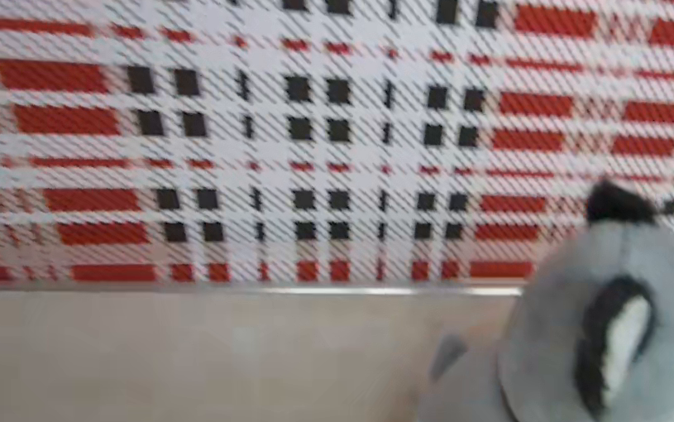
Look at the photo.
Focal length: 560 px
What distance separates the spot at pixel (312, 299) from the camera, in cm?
Around 51.4 centimeters.
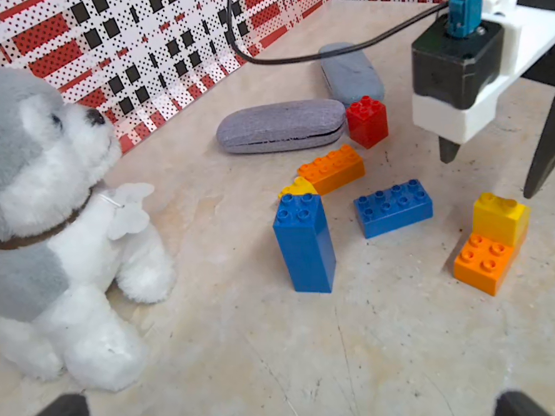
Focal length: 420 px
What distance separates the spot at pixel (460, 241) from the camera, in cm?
Around 35.7 centimeters.
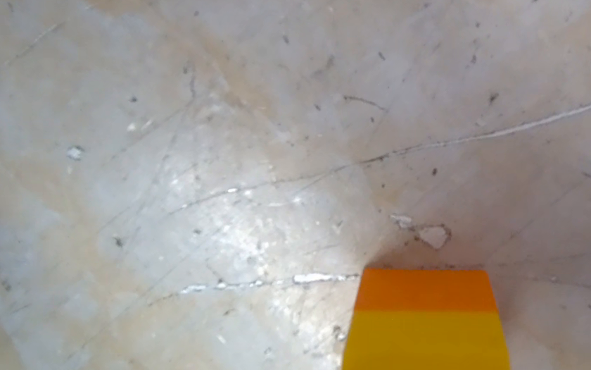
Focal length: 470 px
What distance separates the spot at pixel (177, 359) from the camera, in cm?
Around 13.8 centimeters.
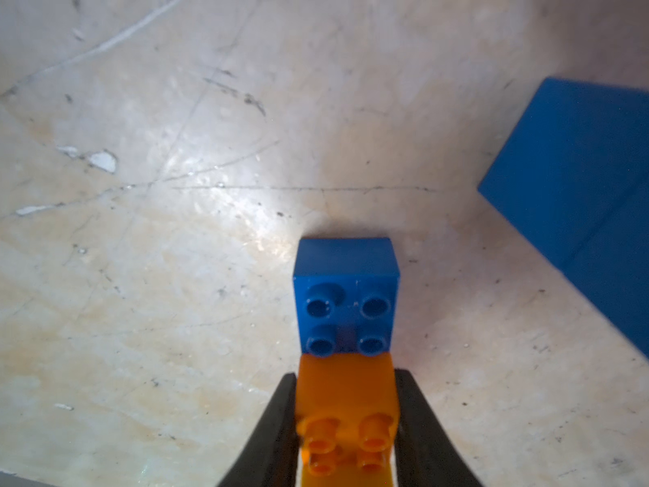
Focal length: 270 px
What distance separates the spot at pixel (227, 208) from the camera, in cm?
Around 9.0 centimeters.
